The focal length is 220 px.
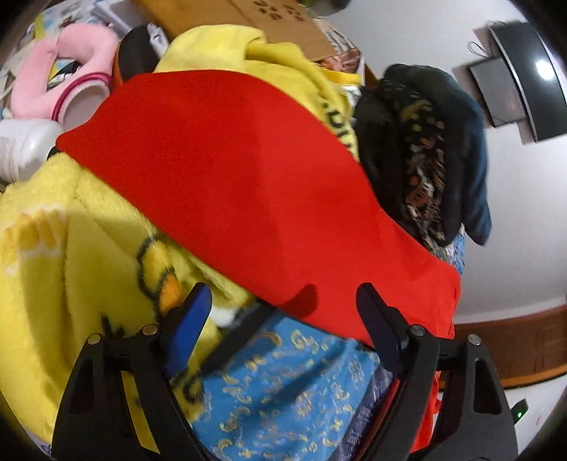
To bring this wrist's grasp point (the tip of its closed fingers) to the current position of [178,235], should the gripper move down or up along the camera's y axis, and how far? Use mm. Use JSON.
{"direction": "up", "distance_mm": 31}

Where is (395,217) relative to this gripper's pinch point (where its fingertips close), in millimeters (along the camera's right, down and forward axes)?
(148, -49, 134)

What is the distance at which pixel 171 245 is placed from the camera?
10.6cm

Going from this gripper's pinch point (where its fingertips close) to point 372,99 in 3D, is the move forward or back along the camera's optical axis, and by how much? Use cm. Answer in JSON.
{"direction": "forward", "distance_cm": 6.6}

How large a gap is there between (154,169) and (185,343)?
86 millimetres

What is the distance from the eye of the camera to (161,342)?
62mm

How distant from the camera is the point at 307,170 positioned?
0.141 meters

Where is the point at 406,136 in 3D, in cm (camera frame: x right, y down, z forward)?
(12.6, -9.5, 18.6)

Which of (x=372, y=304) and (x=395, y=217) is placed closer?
(x=372, y=304)

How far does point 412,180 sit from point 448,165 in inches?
1.95

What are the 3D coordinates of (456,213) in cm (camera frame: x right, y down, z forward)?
(24.0, -2.0, 23.4)

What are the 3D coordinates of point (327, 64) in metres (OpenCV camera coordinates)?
(0.130, -0.498, 0.513)

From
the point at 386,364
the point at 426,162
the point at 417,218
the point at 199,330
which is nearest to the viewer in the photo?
the point at 386,364

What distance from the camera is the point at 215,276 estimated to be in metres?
0.112

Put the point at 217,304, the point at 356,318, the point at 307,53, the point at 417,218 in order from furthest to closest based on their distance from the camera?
the point at 307,53 > the point at 417,218 > the point at 356,318 > the point at 217,304

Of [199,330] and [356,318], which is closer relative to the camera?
[199,330]

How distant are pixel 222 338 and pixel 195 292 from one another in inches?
1.52

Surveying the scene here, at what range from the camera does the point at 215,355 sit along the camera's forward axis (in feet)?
0.348

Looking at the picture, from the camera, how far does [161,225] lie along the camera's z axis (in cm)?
9.8

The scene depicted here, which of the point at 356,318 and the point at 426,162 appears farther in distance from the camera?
the point at 426,162

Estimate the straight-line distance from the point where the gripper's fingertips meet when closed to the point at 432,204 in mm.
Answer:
224

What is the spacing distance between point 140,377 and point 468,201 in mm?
333

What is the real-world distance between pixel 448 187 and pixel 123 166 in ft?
1.004

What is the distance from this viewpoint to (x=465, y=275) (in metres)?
1.387

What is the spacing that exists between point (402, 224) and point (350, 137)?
0.151 metres

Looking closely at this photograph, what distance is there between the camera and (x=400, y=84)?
0.612 feet

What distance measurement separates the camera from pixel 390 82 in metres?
0.199
